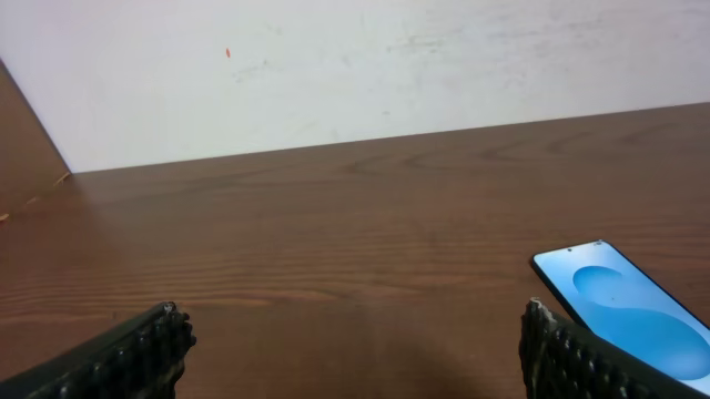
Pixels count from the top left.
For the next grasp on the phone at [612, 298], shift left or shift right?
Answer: right
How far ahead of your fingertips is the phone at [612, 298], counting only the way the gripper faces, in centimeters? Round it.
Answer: 14
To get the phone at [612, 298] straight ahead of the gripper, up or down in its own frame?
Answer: down
